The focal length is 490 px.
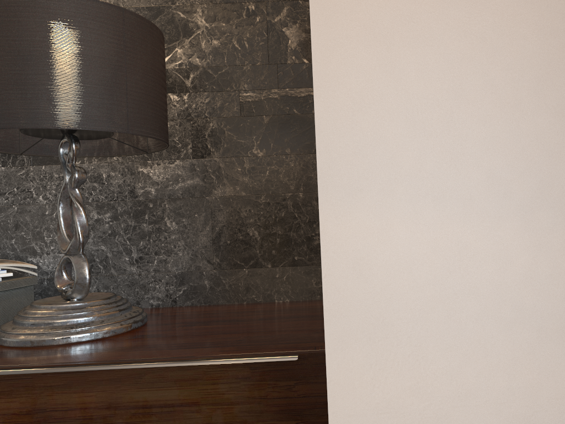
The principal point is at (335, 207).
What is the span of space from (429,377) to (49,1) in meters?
1.29

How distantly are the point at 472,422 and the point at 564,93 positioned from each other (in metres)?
0.65

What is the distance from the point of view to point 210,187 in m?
1.85

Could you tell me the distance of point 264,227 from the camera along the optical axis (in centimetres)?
185

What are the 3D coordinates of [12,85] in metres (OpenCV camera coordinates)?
(-0.82, -0.31, 1.23)

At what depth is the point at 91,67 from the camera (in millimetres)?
1299

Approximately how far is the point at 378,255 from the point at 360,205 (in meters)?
0.10

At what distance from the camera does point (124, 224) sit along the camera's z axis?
6.04 feet

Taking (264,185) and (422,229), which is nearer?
(422,229)

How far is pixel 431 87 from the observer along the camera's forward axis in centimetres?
91

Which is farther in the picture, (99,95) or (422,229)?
(99,95)

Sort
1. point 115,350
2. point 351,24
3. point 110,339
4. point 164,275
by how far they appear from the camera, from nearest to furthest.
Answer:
point 351,24 < point 115,350 < point 110,339 < point 164,275

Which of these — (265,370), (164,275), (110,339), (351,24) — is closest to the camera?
(351,24)

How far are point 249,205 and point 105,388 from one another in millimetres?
860

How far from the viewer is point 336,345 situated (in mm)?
883

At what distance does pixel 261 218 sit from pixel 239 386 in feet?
2.64

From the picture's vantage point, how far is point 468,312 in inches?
35.8

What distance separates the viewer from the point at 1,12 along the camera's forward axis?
1231mm

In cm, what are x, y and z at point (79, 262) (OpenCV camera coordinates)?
(-78, 17, 148)

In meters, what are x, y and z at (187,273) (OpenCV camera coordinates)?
(-0.56, 0.25, 1.84)

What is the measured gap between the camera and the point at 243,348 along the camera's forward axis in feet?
3.94

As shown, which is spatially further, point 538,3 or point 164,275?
point 164,275

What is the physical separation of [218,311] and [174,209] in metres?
0.44
